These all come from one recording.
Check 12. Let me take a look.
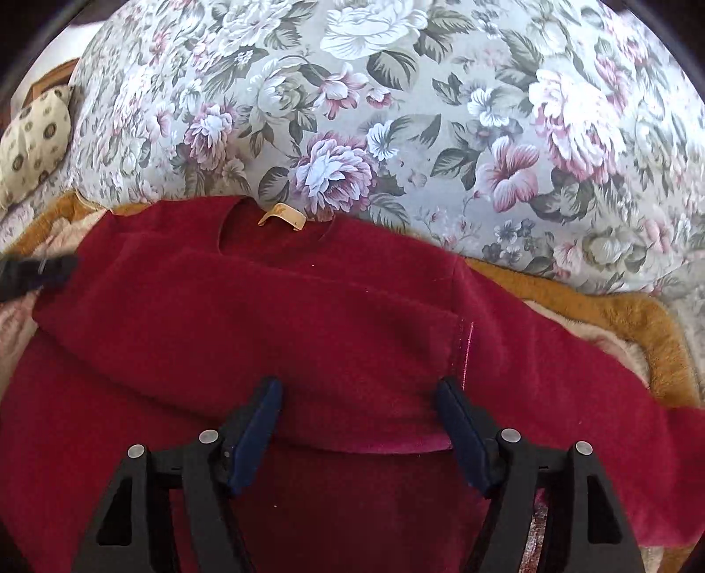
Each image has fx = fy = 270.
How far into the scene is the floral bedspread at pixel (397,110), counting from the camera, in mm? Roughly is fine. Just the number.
181

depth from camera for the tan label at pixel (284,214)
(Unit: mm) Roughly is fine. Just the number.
222

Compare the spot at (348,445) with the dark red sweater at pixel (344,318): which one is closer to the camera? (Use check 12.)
spot at (348,445)

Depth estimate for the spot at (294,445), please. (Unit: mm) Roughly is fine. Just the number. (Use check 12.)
104

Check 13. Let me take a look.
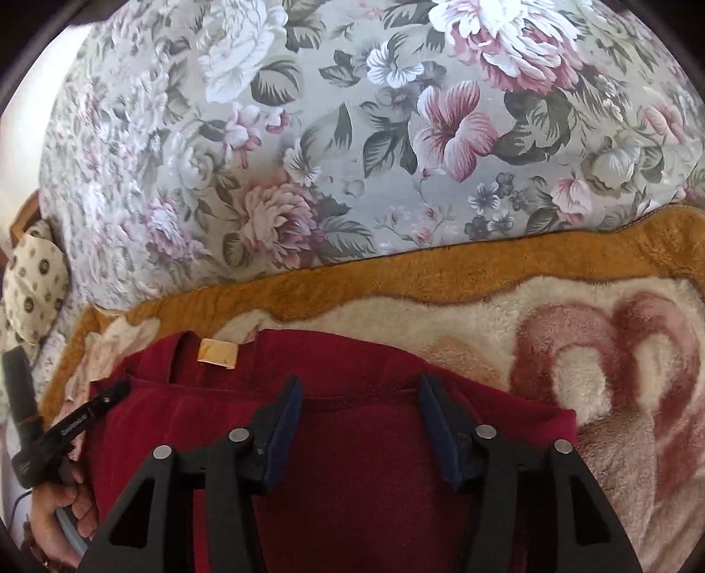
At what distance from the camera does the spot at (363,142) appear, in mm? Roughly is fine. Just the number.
159

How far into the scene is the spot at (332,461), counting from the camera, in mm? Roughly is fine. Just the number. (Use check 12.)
100

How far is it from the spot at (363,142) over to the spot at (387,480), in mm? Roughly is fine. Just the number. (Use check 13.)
192

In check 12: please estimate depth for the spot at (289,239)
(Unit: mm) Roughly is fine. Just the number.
213

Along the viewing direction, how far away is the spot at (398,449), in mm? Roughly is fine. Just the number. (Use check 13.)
93

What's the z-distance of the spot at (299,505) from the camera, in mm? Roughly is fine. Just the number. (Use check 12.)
87

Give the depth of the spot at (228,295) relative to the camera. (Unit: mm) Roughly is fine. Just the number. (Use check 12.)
146

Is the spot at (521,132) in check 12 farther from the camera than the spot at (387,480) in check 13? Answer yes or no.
Yes.

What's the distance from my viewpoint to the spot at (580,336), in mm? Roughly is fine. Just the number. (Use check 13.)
104

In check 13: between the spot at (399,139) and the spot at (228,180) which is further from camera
spot at (228,180)

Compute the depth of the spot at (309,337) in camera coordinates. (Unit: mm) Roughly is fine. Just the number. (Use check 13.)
159

